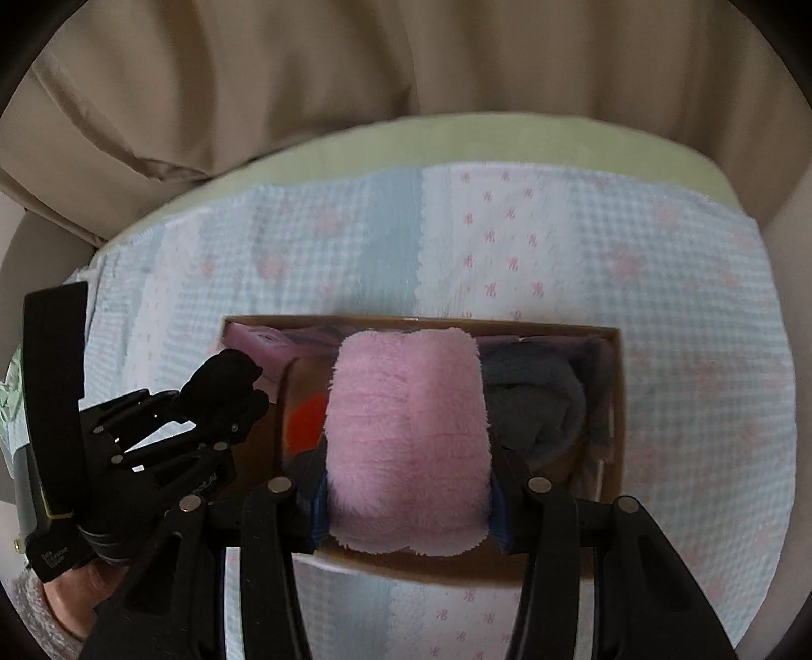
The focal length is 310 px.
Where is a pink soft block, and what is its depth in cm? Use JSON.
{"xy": [407, 418], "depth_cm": 9.1}
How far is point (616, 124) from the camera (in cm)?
34.4
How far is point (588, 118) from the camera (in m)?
0.34
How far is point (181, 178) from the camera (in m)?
0.48
